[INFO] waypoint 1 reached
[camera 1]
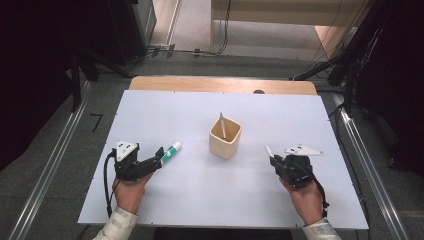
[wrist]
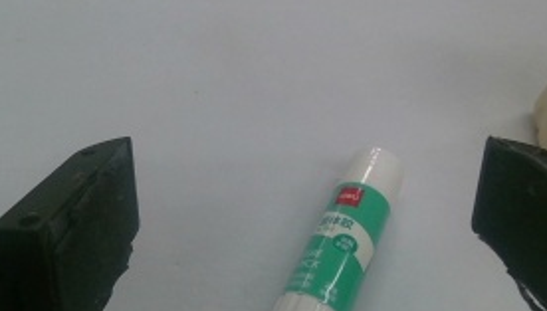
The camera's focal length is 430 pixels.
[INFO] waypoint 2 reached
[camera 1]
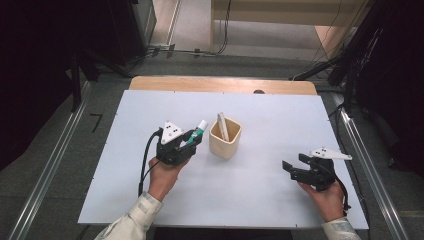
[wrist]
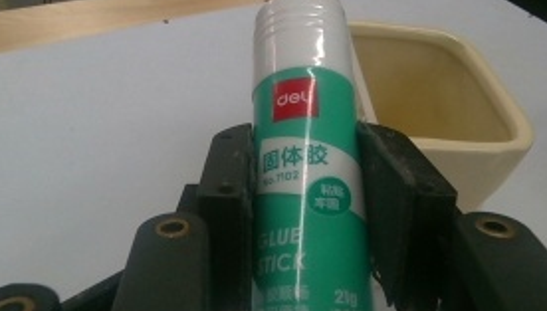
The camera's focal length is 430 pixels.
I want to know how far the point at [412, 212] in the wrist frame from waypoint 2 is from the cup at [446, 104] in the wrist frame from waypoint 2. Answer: Roughly 148 millimeters in a straight line.
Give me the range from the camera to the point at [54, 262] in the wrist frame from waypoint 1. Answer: It's roughly 63 millimeters from the lens.
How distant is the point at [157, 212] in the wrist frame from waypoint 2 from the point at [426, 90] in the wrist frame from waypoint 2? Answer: roughly 157 millimeters
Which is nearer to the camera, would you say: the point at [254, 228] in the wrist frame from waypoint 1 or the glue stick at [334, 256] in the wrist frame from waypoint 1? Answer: That's the glue stick at [334, 256] in the wrist frame from waypoint 1.
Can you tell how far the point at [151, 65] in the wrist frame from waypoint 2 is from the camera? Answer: 332 millimeters from the camera.
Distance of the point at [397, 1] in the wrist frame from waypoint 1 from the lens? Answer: I'd say 351 millimeters.
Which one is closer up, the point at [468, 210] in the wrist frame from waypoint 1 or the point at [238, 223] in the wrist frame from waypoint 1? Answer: The point at [238, 223] in the wrist frame from waypoint 1 is closest.
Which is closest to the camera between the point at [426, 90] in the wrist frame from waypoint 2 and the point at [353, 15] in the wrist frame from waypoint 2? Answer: The point at [426, 90] in the wrist frame from waypoint 2, I think.
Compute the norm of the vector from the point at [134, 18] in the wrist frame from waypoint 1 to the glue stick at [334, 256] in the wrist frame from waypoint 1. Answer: Somewhere around 203 millimeters.
